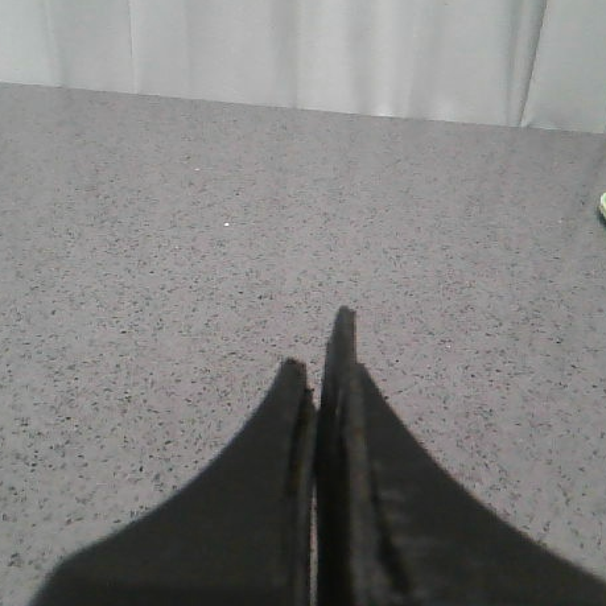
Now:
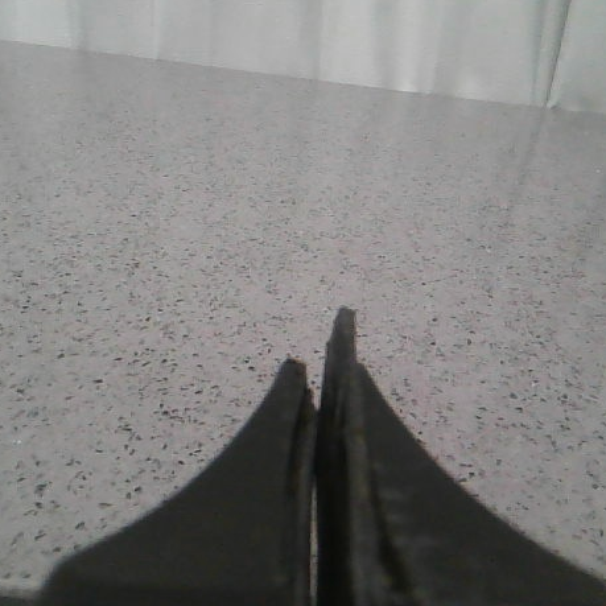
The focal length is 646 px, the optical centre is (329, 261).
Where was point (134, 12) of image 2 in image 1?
[112, 47]
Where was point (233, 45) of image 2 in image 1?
[211, 76]
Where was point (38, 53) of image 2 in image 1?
[21, 94]
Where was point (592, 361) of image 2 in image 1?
[526, 482]
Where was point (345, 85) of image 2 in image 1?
[323, 110]
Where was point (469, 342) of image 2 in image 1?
hidden
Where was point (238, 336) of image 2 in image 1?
hidden
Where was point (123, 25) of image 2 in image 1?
[102, 60]
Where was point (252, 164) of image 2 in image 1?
[232, 242]
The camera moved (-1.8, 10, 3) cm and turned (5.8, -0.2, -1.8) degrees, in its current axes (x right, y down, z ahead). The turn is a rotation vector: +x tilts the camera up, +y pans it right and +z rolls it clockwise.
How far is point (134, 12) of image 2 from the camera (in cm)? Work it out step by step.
In image 1: (112, 47)
Lens distortion: small
Without the rotation = (112, 47) rotated by (-5.8, 0.2, 1.8) degrees = (126, 111)
Disparity in y = 111 - 12 = 99 px
Pixels from centre = 111 - 261 = -150 px
Depth = (focal length * move down - pixels from centre * move ahead) / disparity = (646 * 10 - (-150) * 3) / 99 = (6460 - (-450)) / 99 = 6910 / 99 = 69.8 cm
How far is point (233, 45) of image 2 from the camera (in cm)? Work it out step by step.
In image 1: (211, 76)
Lens distortion: small
Without the rotation = (211, 76) rotated by (-5.8, 0.2, 1.8) degrees = (221, 142)
Disparity in y = 142 - 45 = 97 px
Pixels from centre = 142 - 261 = -119 px
Depth = (focal length * move down - pixels from centre * move ahead) / disparity = (646 * 10 - (-119) * 3) / 97 = (6460 - (-357)) / 97 = 6817 / 97 = 70.3 cm
